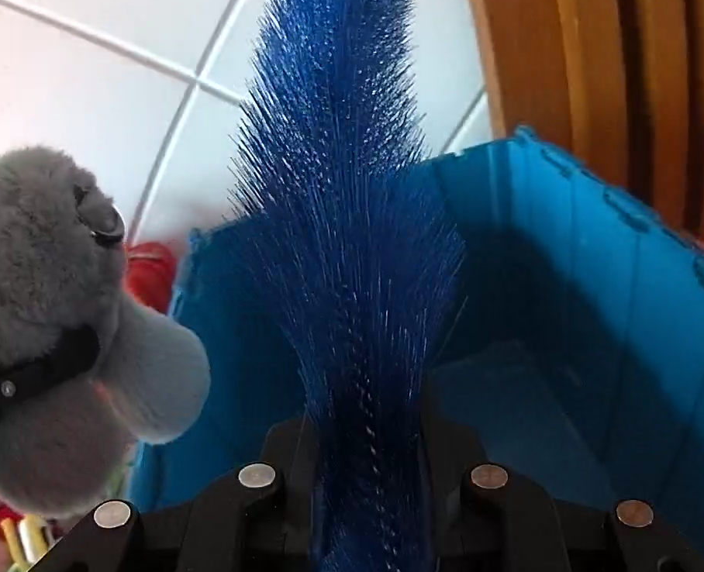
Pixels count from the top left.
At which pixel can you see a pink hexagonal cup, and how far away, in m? not found
Give a pixel on a blue bristle brush, and its distance along the optical axis in m. (x=352, y=164), 0.123m
what is distance of pixel (x=548, y=387) to the camera roughly 0.576m
